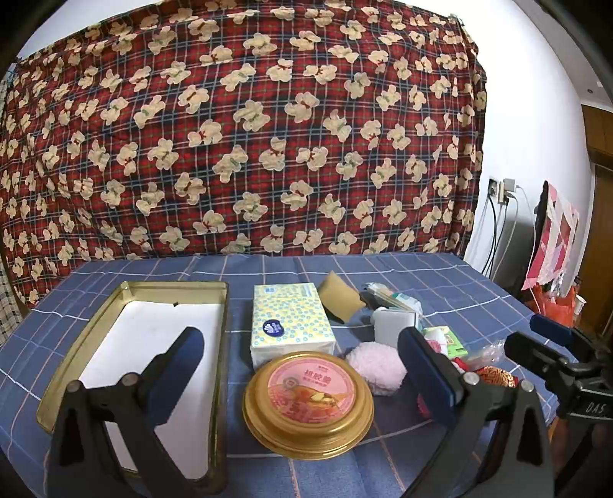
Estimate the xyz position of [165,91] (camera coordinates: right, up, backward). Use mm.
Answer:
(-296, 375, -348)

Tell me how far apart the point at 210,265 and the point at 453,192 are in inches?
28.89

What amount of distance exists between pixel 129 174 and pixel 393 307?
0.59m

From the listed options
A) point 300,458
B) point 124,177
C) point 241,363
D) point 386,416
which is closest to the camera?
point 300,458

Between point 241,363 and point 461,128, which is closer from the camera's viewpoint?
point 241,363

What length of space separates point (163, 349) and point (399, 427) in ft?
0.96

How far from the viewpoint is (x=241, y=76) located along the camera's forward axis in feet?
1.23

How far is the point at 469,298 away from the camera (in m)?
0.42

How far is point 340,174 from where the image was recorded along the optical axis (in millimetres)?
521

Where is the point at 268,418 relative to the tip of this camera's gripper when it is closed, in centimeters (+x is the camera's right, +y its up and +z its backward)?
(-2.3, -8.3, -1.7)

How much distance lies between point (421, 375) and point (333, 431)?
103 mm

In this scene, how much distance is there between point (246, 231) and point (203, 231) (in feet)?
0.34

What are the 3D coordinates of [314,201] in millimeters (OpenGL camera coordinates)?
(34, 142, -538)

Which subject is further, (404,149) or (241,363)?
(404,149)

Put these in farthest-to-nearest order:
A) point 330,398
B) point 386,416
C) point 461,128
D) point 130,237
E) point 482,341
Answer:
point 461,128 → point 130,237 → point 482,341 → point 386,416 → point 330,398

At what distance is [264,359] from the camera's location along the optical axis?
0.24 m

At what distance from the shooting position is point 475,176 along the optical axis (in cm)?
55.5

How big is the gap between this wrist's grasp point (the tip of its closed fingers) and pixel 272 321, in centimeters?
13.7

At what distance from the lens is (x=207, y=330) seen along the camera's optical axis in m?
0.30

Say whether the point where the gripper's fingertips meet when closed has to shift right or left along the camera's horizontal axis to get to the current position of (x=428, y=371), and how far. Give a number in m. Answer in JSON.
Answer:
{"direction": "right", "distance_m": 0.051}

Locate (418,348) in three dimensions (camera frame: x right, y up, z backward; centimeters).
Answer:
(5.0, -3.7, -8.5)

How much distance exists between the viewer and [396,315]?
26.8cm

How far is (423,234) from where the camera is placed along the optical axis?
64.3 centimetres

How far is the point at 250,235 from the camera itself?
1.776 feet

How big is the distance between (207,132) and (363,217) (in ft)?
1.41

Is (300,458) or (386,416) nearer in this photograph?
(300,458)

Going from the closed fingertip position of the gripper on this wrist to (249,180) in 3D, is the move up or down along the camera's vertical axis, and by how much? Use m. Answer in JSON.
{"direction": "up", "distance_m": 0.212}
